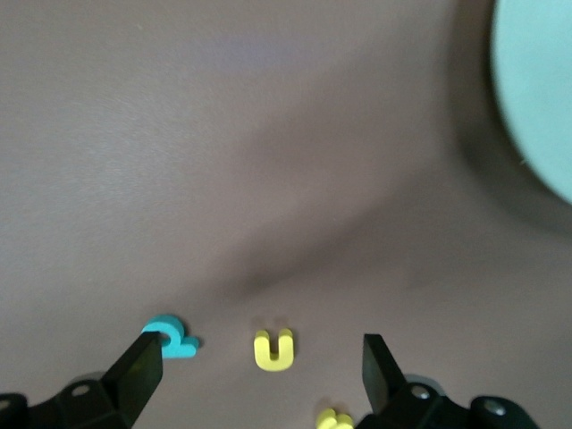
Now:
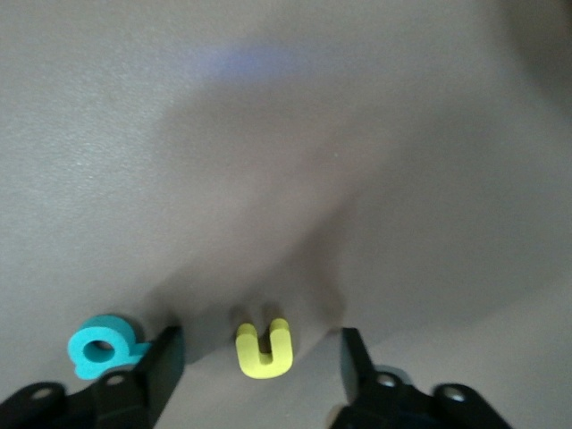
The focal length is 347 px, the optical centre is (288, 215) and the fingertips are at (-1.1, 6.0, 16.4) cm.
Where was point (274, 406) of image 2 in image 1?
[277, 393]
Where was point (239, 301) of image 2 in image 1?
[258, 313]
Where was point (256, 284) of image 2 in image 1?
[271, 302]
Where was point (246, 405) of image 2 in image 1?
[256, 390]
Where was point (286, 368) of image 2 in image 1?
[288, 365]
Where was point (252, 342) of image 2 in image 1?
[265, 343]
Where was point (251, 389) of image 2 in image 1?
[261, 379]
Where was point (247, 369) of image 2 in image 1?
[260, 363]
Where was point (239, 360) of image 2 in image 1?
[255, 356]
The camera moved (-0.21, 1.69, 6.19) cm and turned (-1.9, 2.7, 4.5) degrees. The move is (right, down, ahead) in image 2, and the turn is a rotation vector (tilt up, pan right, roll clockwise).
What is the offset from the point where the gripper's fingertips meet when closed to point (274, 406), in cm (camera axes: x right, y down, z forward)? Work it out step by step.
Match in image 1: (277, 393)
Lens distortion: small
With the camera's turn undone = (277, 393) rotated by (1.9, -2.7, -4.5) degrees = (274, 380)
Shift in y = 380 − 406 = -26 px
Pixels from centre = 380 − 215 = 165 px
Depth = (focal length × move down − pixels from centre × move ahead) / shift = (347 × 1.69 − 165 × 6.19) / (-26) = (586.43 − 1021.35) / (-26) = -434.92 / (-26) = 16.7 cm
Right of the camera = (x − centre x) × depth / focal length = (274 − 288) × 16.7 / 347 = -0.7 cm
Down from the camera = (y − centre y) × depth / focal length = (406 − 215) × 16.7 / 347 = 9.2 cm
From the fingertips = (right, down, depth) − fingertips = (-0.7, 9.2, 16.7) − (-1.1, 6.0, 16.4) = (0.4, 3.2, 0.3) cm
Would closing now pinch that exact spot? no
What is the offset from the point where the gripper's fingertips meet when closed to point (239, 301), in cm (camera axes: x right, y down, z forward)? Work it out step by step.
Match in image 1: (258, 313)
Lens distortion: small, but the parallax is too slight for a reliable depth
Depth by eye ≈ 14.7 cm
Right of the camera = (x − centre x) × depth / focal length = (239 − 288) × 14.7 / 347 = -2.1 cm
Down from the camera = (y − centre y) × depth / focal length = (301 − 215) × 14.7 / 347 = 3.6 cm
From the fingertips = (right, down, depth) − fingertips = (-2.1, 3.6, 14.7) − (-1.1, 6.0, 16.4) = (-1.0, -2.4, -1.7) cm
Would closing now pinch that exact spot? no
